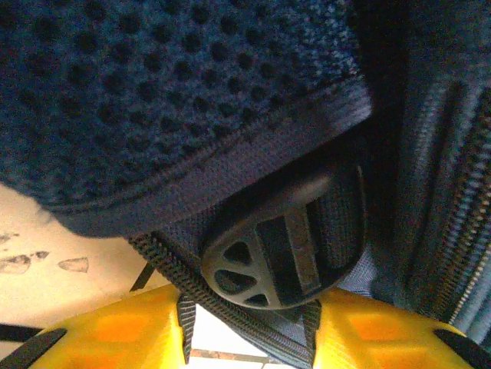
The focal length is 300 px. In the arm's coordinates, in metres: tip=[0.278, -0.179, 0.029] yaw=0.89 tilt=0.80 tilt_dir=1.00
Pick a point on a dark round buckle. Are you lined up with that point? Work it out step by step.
Dark round buckle: at (280, 250)
Spot straight below the gripper: (248, 297)
Gap right in the image ≈ -0.008 m, ignoring height (the point only appears right of the landing spot because of the viewpoint)
Gap up in the image ≈ 0.029 m
Image right, in the arm's axes = (cos(yaw), sin(yaw)) = (cos(0.89), sin(0.89)) = (0.629, 0.777)
Image up, in the arm's axes = (-sin(yaw), cos(yaw)) = (-0.777, 0.629)
Move = gap right × image right + gap up × image up = -0.008 × (0.629, 0.777) + 0.029 × (-0.777, 0.629) = (-0.028, 0.012) m
Goal = tip + move = (0.278, -0.179) + (-0.028, 0.012) = (0.250, -0.167) m
Distance to move = √((-0.028)² + 0.012²) = 0.030 m
Lined up (within 0.02 m)? 0.030 ≥ 0.02, so no
